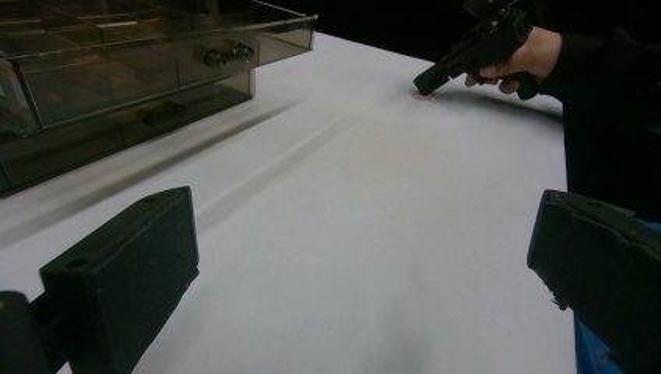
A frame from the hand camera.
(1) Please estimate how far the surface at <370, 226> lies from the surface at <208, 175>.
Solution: 12.3 cm.
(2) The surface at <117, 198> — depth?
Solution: 21.4 cm.
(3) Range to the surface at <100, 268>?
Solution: 5.6 cm.
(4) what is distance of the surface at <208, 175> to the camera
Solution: 24.7 cm.
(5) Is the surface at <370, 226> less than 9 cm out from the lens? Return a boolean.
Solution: False
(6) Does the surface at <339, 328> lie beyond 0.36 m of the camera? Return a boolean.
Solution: False
